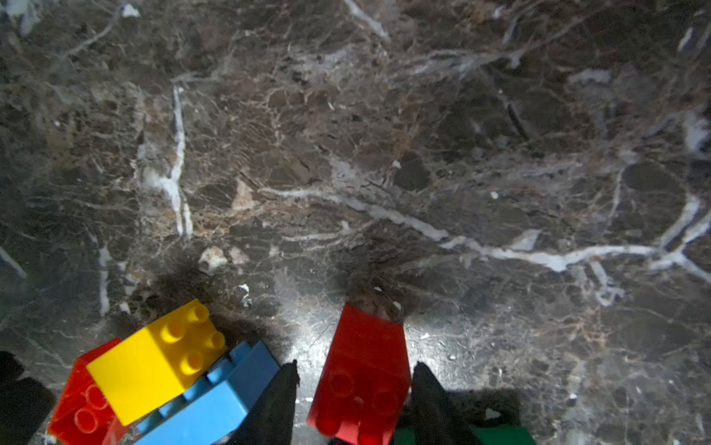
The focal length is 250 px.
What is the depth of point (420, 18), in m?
0.109
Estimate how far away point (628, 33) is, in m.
0.101
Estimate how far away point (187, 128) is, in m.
0.128
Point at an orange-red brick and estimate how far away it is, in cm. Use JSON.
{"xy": [365, 366], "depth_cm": 9.2}
